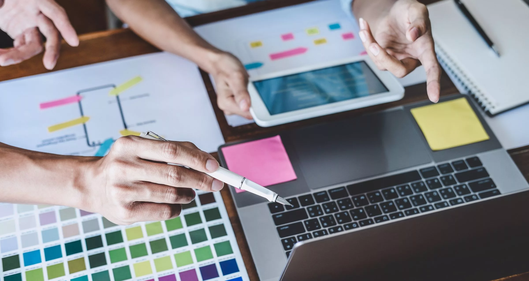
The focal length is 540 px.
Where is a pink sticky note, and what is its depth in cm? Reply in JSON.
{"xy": [261, 161], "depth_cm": 62.4}
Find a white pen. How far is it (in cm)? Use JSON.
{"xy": [233, 178], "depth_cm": 50.8}
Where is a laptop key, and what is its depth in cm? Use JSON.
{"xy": [290, 216], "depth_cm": 58.8}
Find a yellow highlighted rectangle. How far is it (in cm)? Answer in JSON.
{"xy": [449, 124], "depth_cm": 66.3}
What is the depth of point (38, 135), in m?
0.63
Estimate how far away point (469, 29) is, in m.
0.74
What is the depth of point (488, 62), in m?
0.70
